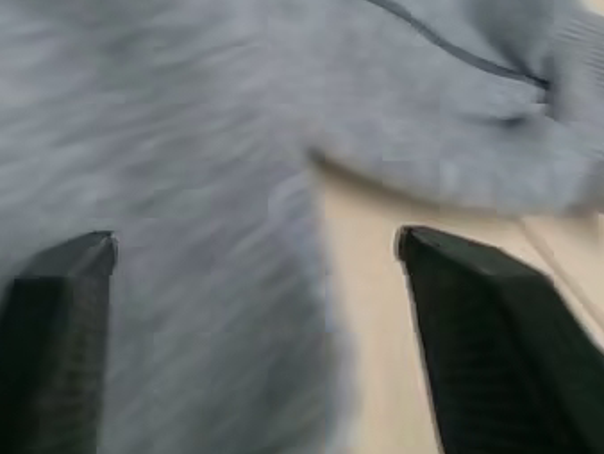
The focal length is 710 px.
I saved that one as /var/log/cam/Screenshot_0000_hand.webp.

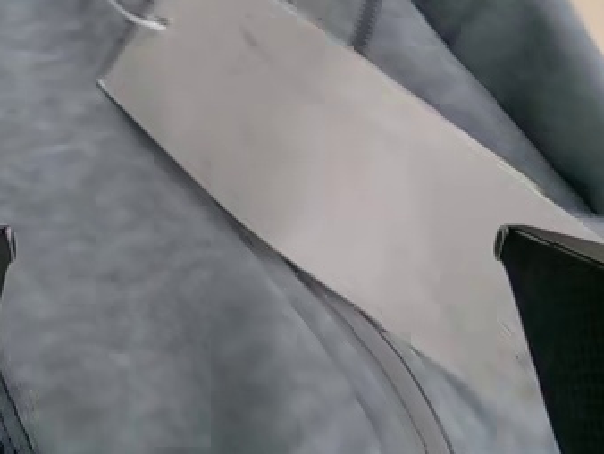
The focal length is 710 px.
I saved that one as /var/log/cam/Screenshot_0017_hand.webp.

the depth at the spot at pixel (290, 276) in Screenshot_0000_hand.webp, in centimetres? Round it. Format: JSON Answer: {"result_cm": 12}
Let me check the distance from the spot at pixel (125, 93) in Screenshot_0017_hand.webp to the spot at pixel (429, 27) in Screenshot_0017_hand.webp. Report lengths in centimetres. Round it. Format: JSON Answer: {"result_cm": 14}
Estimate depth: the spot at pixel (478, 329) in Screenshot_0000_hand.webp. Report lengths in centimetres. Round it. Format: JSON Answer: {"result_cm": 8}
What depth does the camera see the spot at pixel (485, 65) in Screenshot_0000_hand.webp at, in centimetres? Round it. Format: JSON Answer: {"result_cm": 20}
